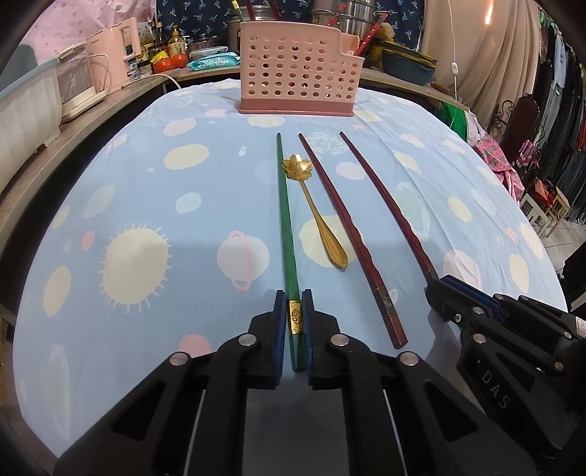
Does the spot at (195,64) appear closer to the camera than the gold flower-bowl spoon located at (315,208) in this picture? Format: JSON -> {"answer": false}
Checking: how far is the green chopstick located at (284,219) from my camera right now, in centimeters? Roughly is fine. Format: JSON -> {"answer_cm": 17}
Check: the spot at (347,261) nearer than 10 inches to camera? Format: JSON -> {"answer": true}
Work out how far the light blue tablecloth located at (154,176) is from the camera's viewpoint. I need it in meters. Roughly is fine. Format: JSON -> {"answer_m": 0.19}
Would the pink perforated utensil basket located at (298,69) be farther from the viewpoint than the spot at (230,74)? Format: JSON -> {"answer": false}
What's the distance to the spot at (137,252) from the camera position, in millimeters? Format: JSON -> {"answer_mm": 137}
